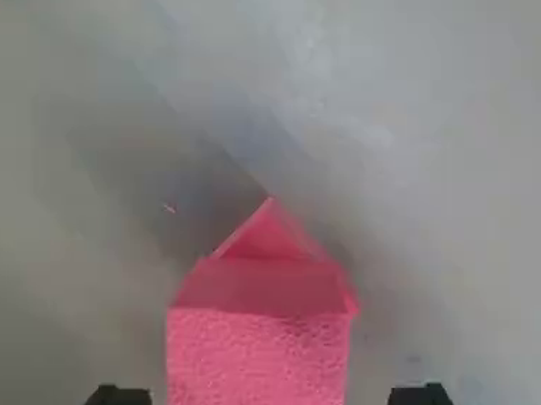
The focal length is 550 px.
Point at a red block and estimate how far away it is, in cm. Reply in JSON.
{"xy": [261, 315], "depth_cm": 17.8}
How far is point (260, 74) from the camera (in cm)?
28.2
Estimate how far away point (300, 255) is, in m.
0.246
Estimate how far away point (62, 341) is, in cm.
30.6
